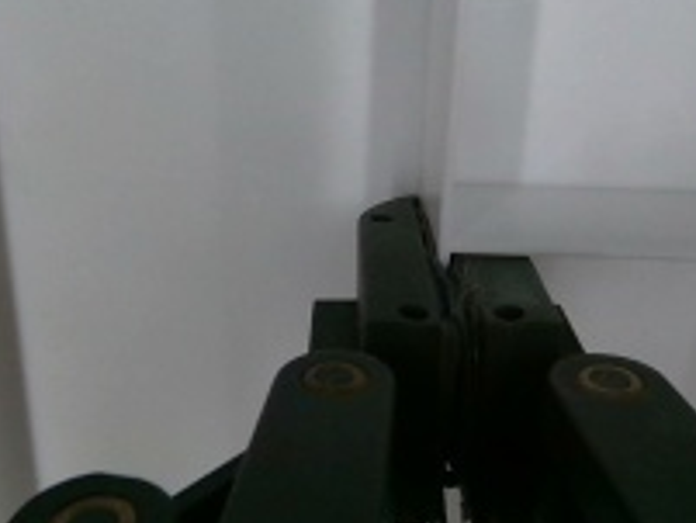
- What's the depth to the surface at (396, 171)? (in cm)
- about 14.5 centimetres
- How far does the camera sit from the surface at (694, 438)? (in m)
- about 0.065 metres
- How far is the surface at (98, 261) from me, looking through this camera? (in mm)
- about 159 millimetres
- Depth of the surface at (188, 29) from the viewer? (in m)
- about 0.141 metres
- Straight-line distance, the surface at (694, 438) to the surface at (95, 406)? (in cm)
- about 13.8 centimetres
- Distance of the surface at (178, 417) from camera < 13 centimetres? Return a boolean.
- false
